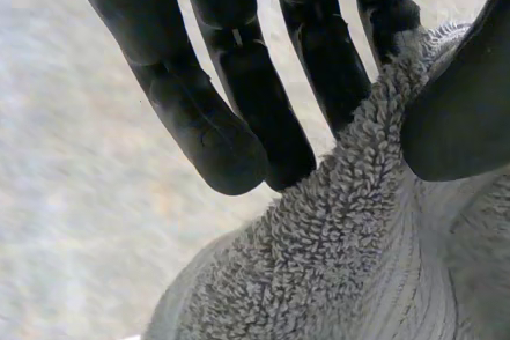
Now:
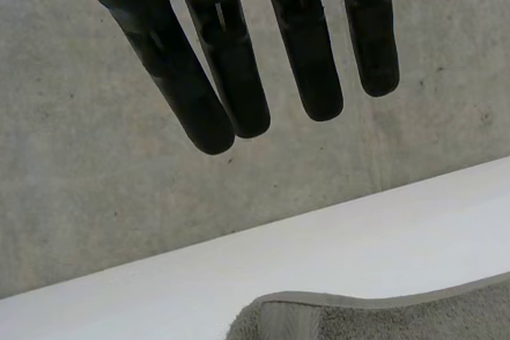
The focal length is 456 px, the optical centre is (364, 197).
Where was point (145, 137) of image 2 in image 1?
[166, 194]
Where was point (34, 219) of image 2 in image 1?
[43, 286]
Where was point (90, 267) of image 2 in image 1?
out of view
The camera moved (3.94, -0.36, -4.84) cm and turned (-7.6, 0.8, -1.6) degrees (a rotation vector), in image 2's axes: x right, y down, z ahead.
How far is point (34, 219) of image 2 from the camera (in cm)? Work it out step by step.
In image 1: (43, 286)
Lens distortion: small
With the camera's turn undone = (43, 286) rotated by (7.6, -0.8, 1.6) degrees = (37, 216)
Parallax in x = 37 − 34 = 3 px, too small to triangulate
Depth ≈ 54.9 cm
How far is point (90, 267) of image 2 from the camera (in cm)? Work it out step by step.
In image 1: out of view, so can't triangulate
Depth ≈ 58.1 cm
